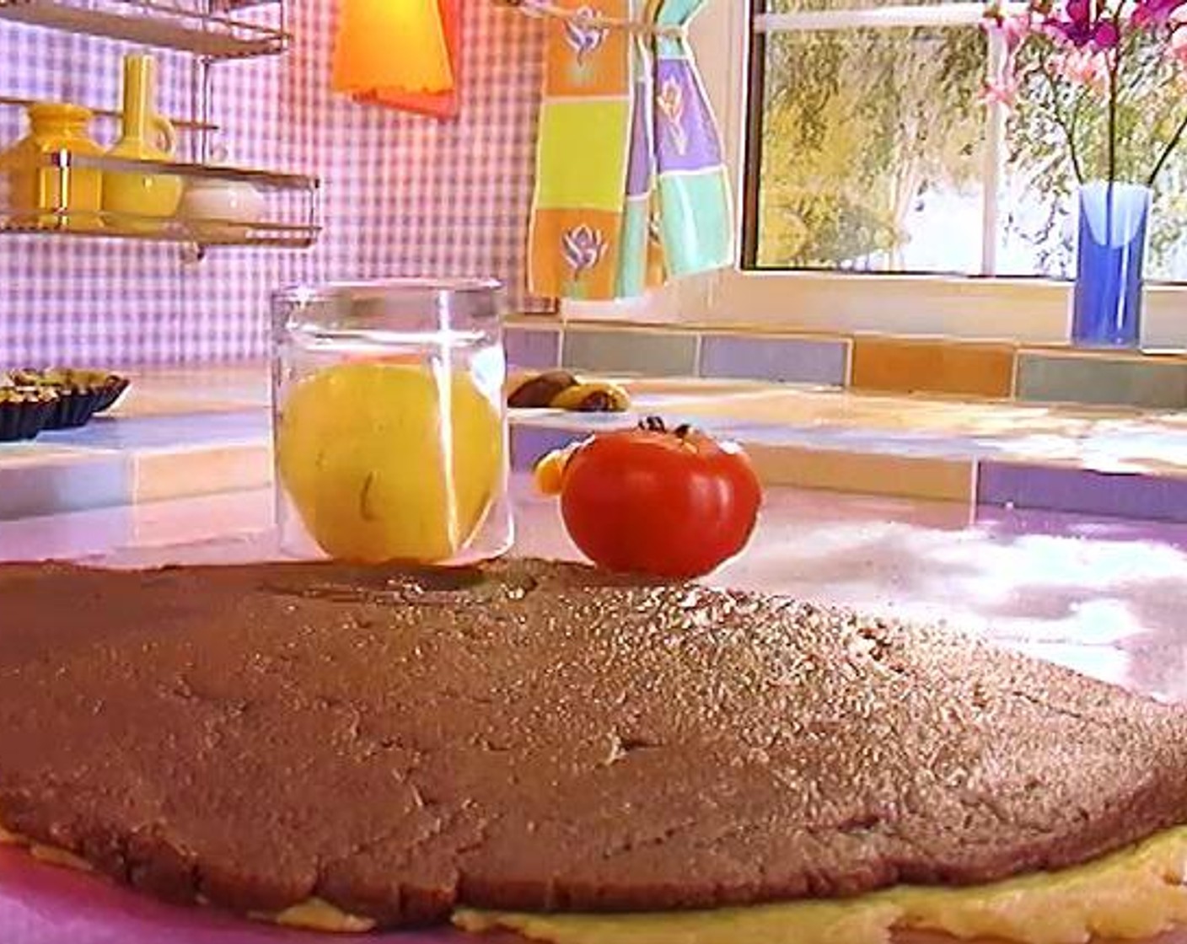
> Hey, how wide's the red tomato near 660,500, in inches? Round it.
About 3 in.
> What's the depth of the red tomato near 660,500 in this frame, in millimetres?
About 1178 mm.
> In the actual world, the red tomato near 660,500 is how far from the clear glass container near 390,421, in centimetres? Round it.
About 11 cm.
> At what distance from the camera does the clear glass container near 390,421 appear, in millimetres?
About 1161 mm.
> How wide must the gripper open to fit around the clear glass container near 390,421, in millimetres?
About 88 mm.
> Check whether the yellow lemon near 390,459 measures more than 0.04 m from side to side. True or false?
True.
